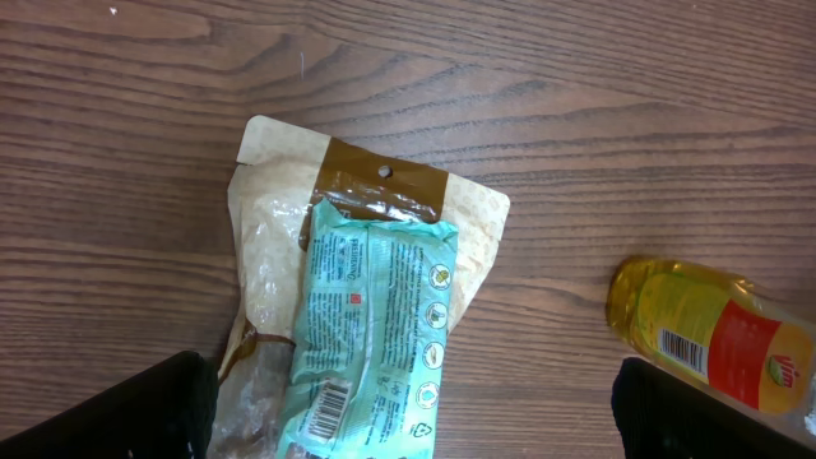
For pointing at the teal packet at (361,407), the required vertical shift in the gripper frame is down.
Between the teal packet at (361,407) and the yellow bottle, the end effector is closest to the teal packet.
